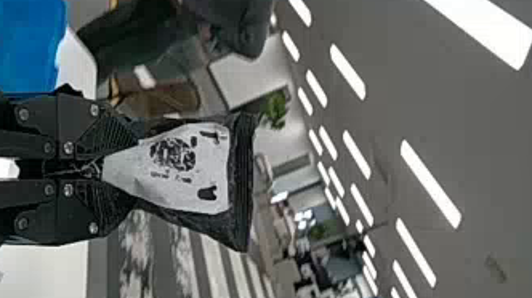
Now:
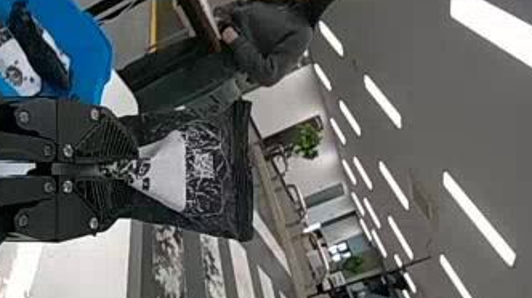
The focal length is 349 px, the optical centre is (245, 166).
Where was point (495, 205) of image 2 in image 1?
[446, 173]
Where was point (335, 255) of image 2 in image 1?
[301, 223]
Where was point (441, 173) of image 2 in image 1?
[400, 142]
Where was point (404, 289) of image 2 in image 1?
[364, 252]
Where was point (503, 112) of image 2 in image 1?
[457, 85]
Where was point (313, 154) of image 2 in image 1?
[280, 125]
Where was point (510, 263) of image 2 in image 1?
[455, 226]
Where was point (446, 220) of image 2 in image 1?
[403, 187]
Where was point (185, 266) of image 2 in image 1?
[150, 234]
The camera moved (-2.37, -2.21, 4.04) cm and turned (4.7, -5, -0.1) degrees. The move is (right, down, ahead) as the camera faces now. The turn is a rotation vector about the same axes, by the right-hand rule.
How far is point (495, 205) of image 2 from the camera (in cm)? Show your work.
Same point in image 1: (446, 173)
Lens distortion: small
Without the rotation = (446, 173) rotated by (-4.7, 5, 0.1) degrees = (490, 203)
Disparity in x = 490 − 495 = -5 px, too small to triangulate
Depth by eye ≈ 336.9 cm
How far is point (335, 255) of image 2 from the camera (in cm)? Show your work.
Same point in image 1: (301, 223)
Lens distortion: small
Without the rotation = (301, 223) rotated by (-4.7, 5, 0.1) degrees = (334, 254)
Disparity in x = 334 − 335 = -1 px, too small to triangulate
Depth by eye ≈ 712.2 cm
